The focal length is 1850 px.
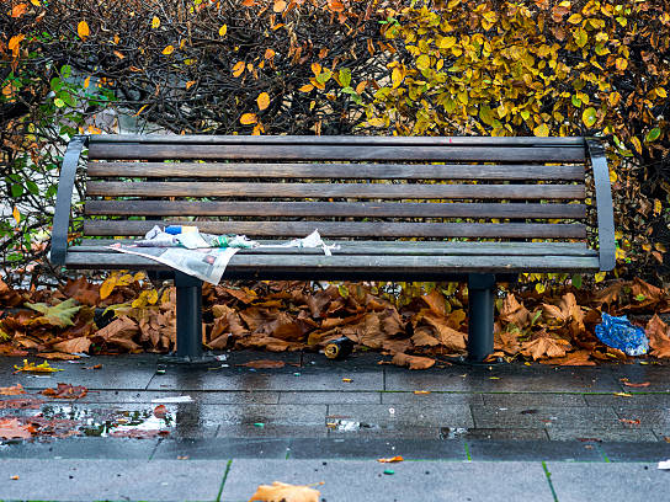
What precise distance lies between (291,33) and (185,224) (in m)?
1.21

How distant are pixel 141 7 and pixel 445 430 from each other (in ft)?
13.1

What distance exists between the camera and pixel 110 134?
30.4 ft

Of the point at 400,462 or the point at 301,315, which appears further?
the point at 301,315

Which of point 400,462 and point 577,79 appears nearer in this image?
point 400,462

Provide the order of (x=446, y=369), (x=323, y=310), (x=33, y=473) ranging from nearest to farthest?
1. (x=33, y=473)
2. (x=446, y=369)
3. (x=323, y=310)

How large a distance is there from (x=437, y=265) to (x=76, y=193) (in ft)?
11.1

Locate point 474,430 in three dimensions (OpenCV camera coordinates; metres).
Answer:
(0.53, 0.68, 6.99)

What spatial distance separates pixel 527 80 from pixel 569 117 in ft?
1.66

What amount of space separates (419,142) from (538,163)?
0.60 meters

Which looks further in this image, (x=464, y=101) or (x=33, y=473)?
(x=464, y=101)

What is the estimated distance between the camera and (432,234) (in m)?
9.11

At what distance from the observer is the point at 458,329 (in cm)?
979

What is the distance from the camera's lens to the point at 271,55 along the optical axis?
9.84 meters

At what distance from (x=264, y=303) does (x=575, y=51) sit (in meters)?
2.23

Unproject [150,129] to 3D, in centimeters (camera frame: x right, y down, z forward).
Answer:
(-107, -70, 1074)

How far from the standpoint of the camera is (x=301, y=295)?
1058cm

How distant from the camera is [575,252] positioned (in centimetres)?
851

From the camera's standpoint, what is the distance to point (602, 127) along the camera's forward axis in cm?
1007

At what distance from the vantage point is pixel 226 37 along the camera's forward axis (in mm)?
10085

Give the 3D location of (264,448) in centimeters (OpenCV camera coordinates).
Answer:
(-25, 69, 649)

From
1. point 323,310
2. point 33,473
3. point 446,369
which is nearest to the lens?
point 33,473

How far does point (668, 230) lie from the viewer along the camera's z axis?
1038 cm
